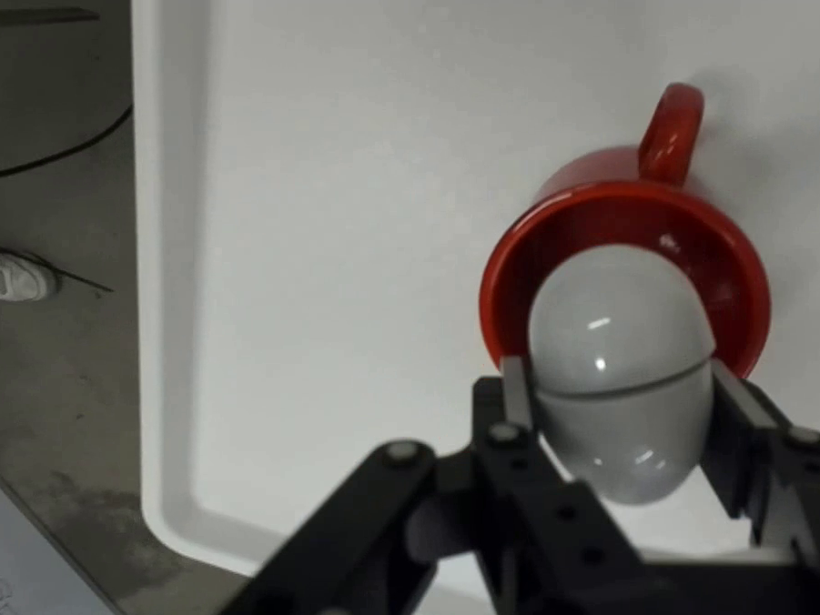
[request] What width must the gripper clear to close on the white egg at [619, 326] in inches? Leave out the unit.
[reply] 1.6
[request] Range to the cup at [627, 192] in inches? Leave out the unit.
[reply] 8.0
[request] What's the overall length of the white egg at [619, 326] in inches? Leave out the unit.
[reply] 2.4
